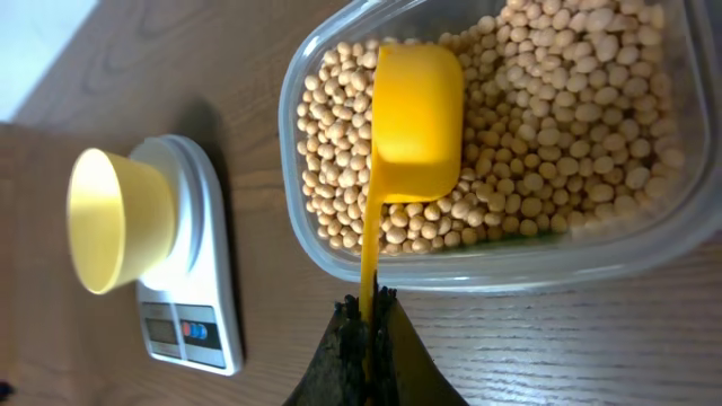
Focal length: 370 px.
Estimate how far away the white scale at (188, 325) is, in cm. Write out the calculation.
Real size ≈ 21.7 cm
Edge pixels: (165, 135), (194, 368)
Size in pixels = √((194 − 165)² + (368 − 135)²) = 235 px
Depth = focal length × real size ÷ size in pixels = 370 × 21.7 ÷ 235 = 34.2 cm
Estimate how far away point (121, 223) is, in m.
0.266
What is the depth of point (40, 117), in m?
0.696
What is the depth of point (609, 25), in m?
0.122
